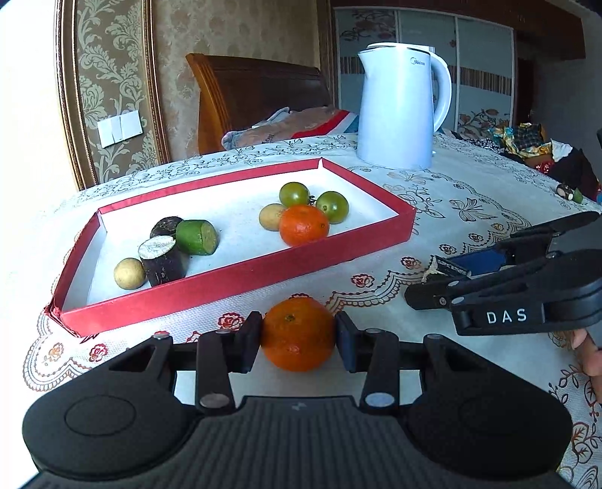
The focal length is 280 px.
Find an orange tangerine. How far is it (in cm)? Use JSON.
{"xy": [297, 333], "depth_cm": 13.0}
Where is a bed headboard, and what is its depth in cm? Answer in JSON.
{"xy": [260, 94], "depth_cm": 138.6}
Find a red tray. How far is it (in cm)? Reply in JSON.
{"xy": [233, 280], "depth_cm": 19.6}
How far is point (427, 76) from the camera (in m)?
0.390
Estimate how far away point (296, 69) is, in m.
1.864
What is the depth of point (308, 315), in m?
0.137
